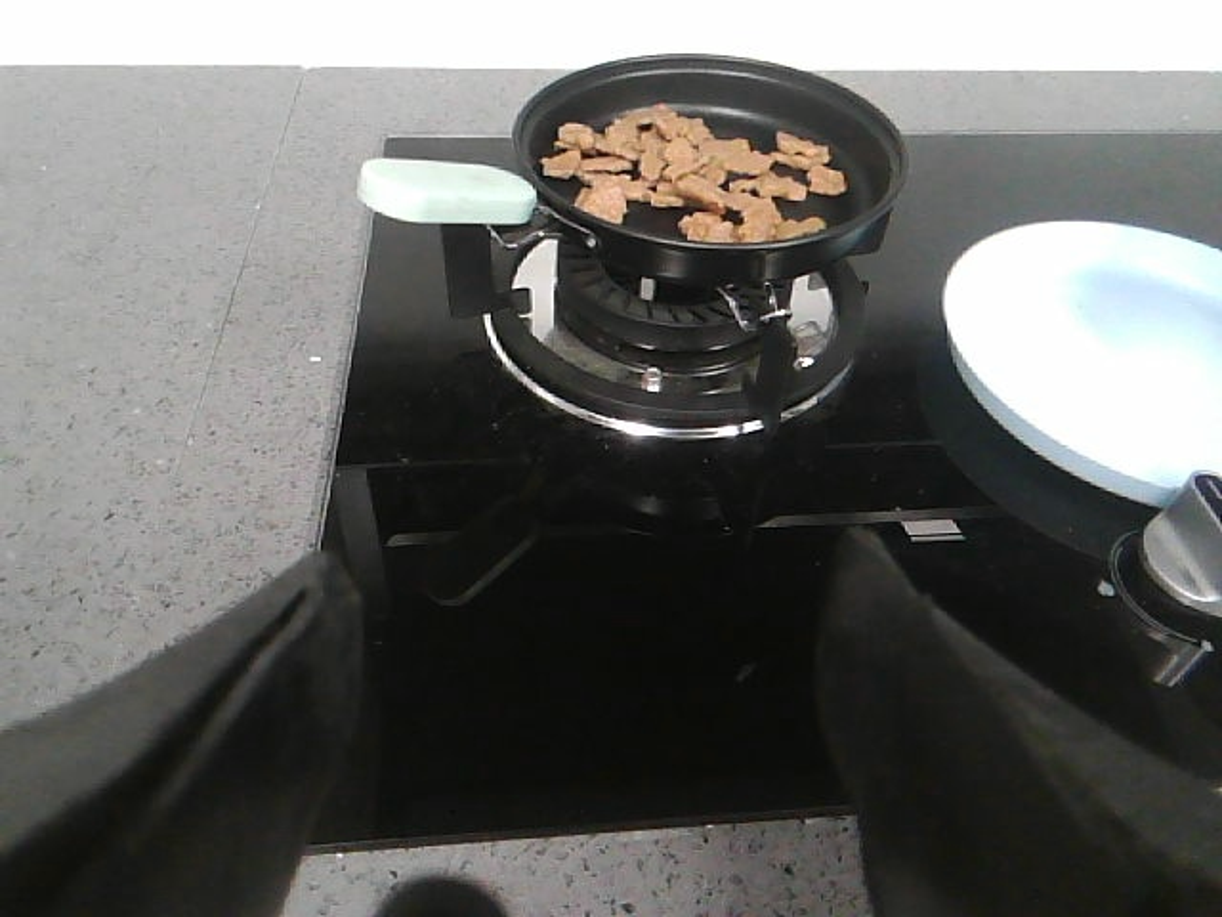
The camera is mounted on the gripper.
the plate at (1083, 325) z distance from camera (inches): 18
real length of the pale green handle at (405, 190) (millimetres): 61
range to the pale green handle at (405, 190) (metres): 0.30
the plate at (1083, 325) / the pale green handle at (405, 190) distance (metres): 0.33
